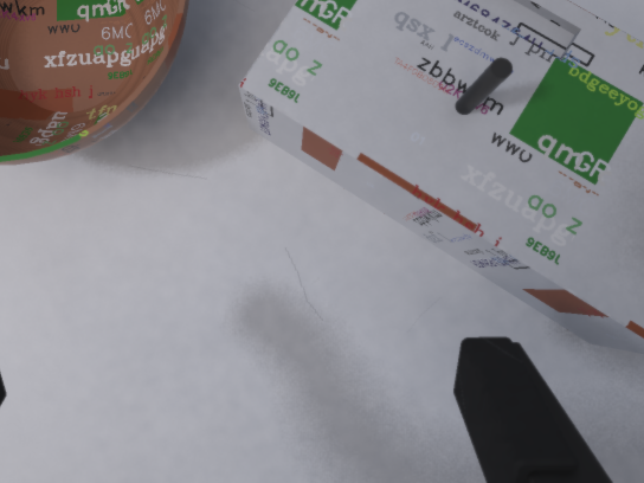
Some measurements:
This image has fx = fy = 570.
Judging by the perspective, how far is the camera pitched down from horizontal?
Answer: 85°
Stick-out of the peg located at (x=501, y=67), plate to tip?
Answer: 2.4 cm
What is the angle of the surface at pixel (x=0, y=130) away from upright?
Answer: 36°
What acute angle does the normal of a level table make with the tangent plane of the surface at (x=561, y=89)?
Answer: 90°
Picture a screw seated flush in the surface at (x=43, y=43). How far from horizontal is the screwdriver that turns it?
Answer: 90°
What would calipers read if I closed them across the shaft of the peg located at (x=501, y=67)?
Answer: 0.4 cm
